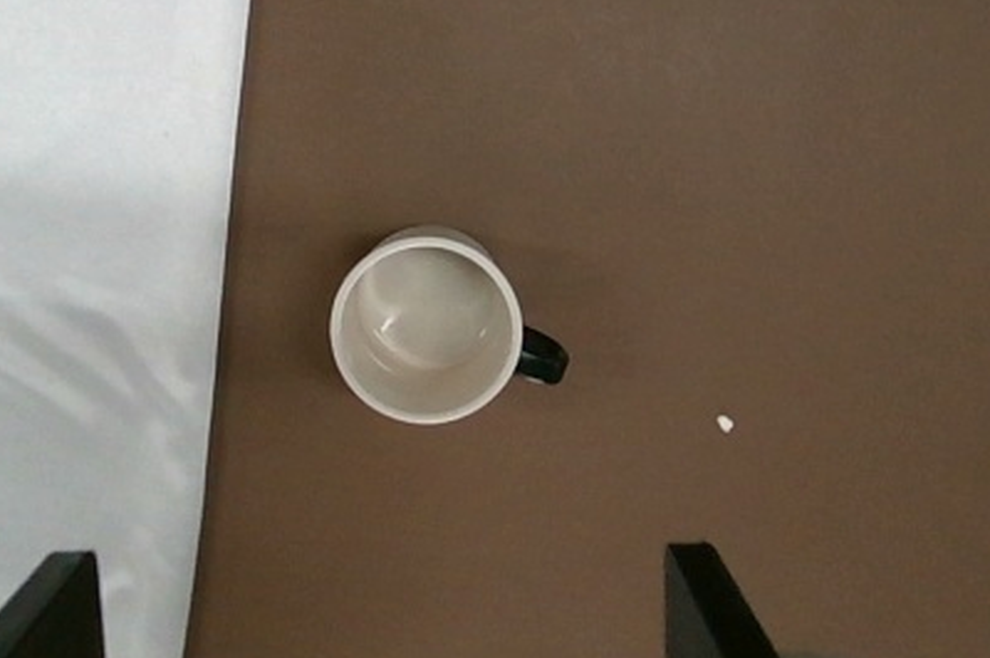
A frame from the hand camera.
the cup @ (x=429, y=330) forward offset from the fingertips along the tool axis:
390 millimetres
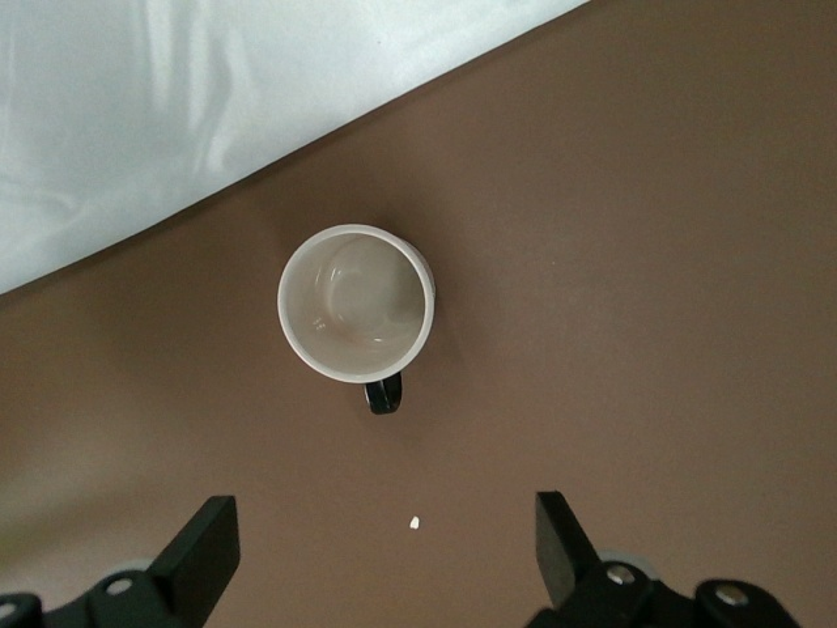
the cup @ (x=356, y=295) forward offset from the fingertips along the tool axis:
229 millimetres
